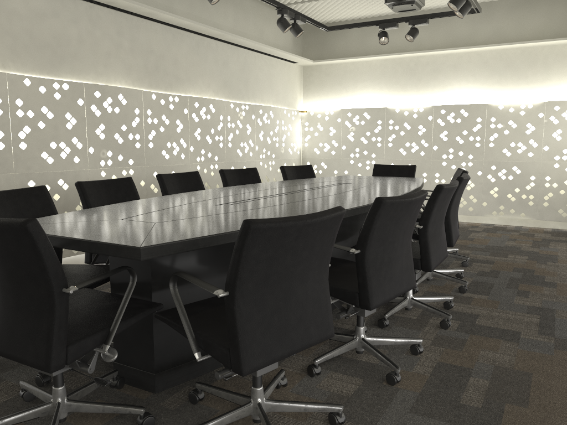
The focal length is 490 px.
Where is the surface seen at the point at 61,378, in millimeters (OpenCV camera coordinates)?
(-739, 552, 1636)

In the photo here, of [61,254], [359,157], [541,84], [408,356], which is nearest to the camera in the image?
[408,356]

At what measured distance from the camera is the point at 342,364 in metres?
2.14

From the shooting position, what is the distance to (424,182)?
6.21m

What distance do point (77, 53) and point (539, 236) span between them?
4658 millimetres

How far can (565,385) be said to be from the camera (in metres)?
1.95

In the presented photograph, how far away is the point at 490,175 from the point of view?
5825mm

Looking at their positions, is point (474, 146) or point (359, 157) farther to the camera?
point (359, 157)

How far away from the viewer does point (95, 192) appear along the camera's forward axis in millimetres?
2692

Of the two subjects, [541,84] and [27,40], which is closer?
[27,40]

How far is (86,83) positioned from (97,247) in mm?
2614

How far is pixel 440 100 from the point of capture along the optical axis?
6.00m

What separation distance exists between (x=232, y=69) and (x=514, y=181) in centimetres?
342

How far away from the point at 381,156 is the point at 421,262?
3972 mm

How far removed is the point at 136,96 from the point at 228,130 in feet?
4.46

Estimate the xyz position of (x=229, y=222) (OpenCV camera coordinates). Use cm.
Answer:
(-20, 4, 186)

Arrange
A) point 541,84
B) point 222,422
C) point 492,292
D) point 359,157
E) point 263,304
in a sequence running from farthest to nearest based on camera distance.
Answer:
point 359,157 → point 541,84 → point 492,292 → point 222,422 → point 263,304

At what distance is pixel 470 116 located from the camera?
571 centimetres

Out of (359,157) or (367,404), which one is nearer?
(367,404)

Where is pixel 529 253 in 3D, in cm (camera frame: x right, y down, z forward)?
(215, 36, 429)

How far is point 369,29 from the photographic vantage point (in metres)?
6.32

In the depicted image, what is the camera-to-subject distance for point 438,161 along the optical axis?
5973mm

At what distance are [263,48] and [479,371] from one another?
14.6 feet
